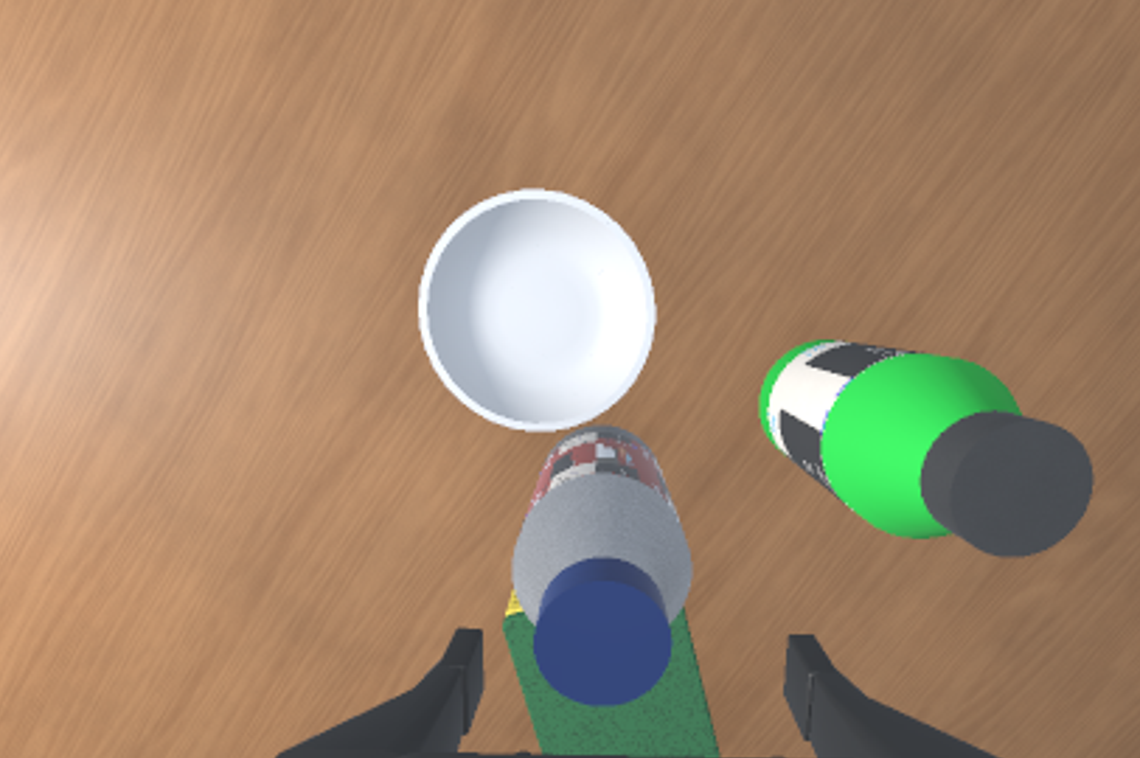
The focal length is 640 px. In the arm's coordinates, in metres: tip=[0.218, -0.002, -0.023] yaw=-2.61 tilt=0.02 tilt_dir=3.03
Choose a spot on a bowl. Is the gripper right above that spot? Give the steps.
Bowl: at (537, 310)
Where the gripper would land: (631, 635)
Offset right in the picture ≈ -0.032 m
Offset up in the picture ≈ 0.074 m
Picture right, in the arm's axes = (cos(yaw), sin(yaw)) = (cos(-2.61), sin(-2.61)) = (-0.862, -0.507)
Picture up, in the arm's axes = (-sin(yaw), cos(yaw)) = (0.507, -0.862)
Move = offset right · picture right + offset up · picture up = -0.032 · (-0.862, -0.507) + 0.074 · (0.507, -0.862) = (0.065, -0.048) m
New position = tip + move = (0.218, -0.002) + (0.065, -0.048) = (0.283, -0.050) m
Length of the move = √(0.065² + (-0.048)²) = 0.081 m
Lined up (within 0.02 m)? 0.081 ≥ 0.02, so no
